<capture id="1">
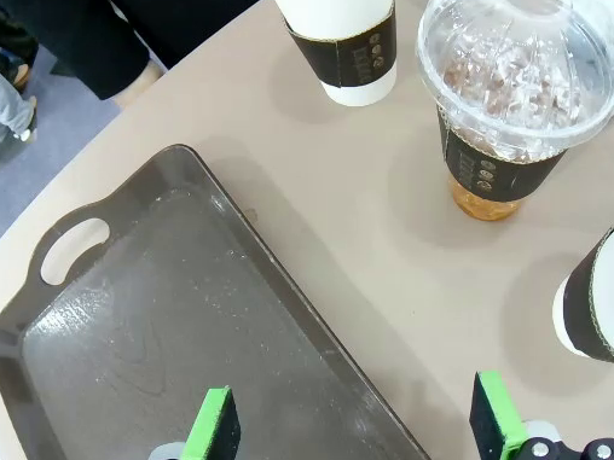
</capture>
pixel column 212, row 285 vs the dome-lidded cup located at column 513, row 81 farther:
pixel column 212, row 285
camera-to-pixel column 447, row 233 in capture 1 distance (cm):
29
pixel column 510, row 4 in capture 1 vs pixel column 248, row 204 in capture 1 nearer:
pixel column 510, row 4 in capture 1
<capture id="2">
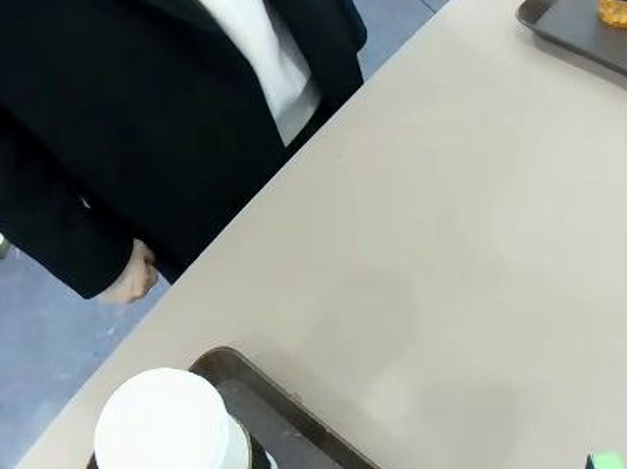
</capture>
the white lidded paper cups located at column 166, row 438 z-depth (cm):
35
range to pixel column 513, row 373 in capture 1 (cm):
25
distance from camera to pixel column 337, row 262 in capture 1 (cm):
30
